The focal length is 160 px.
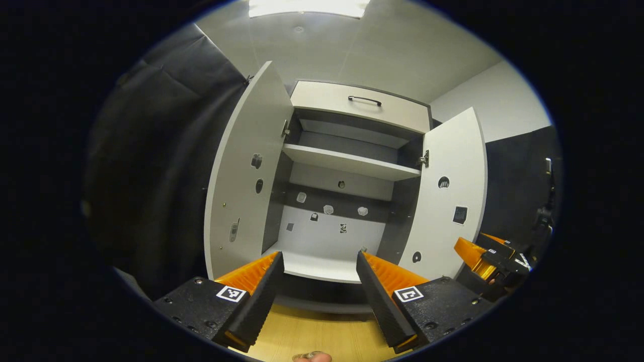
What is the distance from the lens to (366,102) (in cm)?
47.6

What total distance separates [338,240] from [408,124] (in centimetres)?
61.2

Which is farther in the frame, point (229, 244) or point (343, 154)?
point (343, 154)

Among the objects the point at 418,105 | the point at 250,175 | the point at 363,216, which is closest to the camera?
the point at 250,175

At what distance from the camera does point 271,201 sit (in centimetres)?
53.1

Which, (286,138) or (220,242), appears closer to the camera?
(220,242)

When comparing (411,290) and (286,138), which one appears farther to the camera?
(286,138)

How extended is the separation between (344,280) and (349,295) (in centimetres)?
21.3

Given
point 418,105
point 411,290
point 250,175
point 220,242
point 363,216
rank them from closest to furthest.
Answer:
point 411,290 → point 220,242 → point 250,175 → point 418,105 → point 363,216

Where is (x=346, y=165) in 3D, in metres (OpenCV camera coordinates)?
(0.094, -0.078, 0.585)

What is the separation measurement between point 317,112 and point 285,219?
53.4 cm

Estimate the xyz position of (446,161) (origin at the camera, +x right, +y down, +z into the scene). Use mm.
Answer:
(333, -67, 330)

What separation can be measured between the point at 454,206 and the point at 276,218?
620 millimetres

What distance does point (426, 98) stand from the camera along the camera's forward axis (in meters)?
1.488

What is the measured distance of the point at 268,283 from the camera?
9.1cm

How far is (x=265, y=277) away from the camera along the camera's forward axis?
9.4cm

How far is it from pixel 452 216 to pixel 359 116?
433mm

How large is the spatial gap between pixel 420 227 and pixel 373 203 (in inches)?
12.53

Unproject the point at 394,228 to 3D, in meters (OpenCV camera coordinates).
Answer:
(0.291, 0.203, 0.574)

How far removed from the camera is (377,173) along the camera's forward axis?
0.608 m

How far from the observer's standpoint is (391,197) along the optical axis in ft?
2.284

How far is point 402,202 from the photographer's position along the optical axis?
22.28 inches

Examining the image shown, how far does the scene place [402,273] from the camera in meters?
0.090
